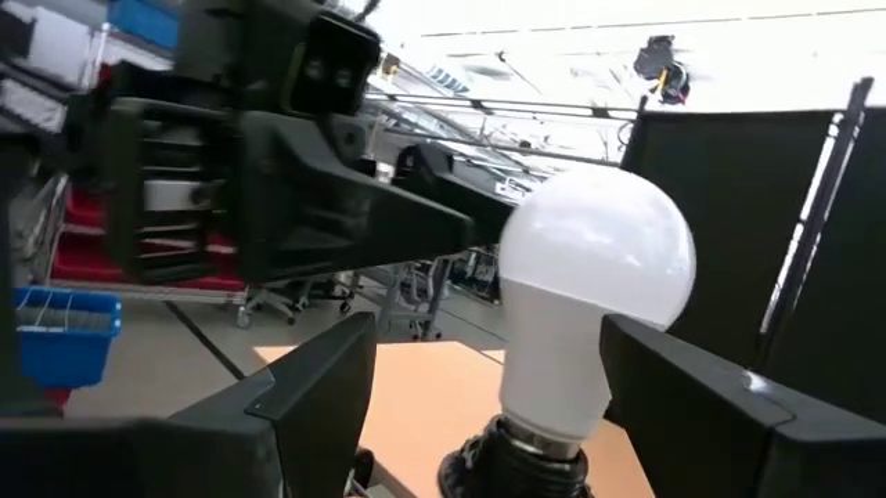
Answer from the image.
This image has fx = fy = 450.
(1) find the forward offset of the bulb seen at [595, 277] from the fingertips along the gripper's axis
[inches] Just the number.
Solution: 0.7
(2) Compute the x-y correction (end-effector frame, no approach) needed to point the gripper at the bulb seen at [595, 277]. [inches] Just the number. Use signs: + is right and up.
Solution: 1.2, 0.2
